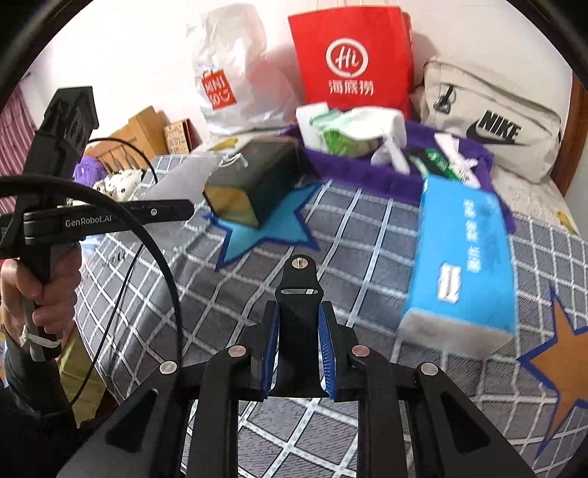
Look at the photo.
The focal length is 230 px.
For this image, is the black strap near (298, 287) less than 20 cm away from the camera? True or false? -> true
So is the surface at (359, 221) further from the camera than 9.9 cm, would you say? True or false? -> true
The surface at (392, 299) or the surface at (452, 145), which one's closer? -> the surface at (392, 299)
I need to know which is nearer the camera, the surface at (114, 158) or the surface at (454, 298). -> the surface at (454, 298)
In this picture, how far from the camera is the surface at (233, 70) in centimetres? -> 33.9 cm
